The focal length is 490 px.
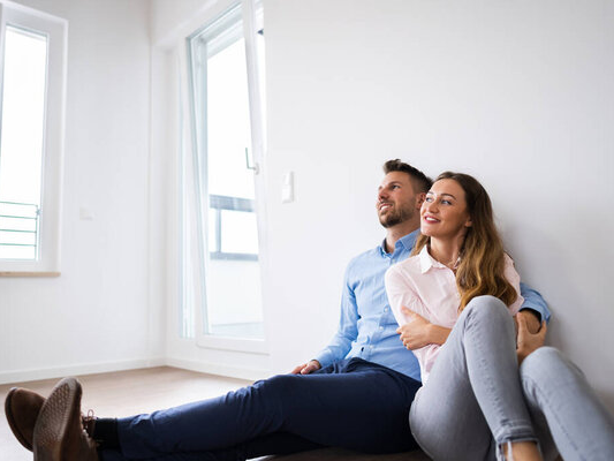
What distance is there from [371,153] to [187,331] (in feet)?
6.80

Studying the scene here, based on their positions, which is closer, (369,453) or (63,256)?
(369,453)

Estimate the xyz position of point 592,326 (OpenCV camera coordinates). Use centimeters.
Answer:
(81, 27, 138)

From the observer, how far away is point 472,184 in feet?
4.91

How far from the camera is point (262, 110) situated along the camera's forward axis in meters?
2.82

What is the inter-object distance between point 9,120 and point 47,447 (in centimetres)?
262

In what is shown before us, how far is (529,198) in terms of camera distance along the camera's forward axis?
1.53 meters

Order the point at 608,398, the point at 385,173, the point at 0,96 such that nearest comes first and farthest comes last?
the point at 608,398 → the point at 385,173 → the point at 0,96

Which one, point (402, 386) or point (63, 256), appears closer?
point (402, 386)

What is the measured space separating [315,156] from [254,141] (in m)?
0.67

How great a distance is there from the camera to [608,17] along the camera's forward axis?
54.8 inches

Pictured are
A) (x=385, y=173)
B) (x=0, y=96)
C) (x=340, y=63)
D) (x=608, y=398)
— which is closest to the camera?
(x=608, y=398)

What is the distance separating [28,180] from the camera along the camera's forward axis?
10.2 ft

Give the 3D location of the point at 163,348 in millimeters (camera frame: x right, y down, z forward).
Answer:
(-1051, 862, 3567)

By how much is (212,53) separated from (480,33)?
213cm

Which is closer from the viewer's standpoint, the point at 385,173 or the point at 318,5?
the point at 385,173

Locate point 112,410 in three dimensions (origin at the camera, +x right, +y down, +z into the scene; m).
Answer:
(-0.85, 0.79, 2.14)

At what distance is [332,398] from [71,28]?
3.20 meters

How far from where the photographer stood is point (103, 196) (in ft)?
11.1

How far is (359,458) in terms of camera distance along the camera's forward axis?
4.60 feet

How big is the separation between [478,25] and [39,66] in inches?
112

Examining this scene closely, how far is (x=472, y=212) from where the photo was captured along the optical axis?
1.47m

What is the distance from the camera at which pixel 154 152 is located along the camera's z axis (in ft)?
12.0
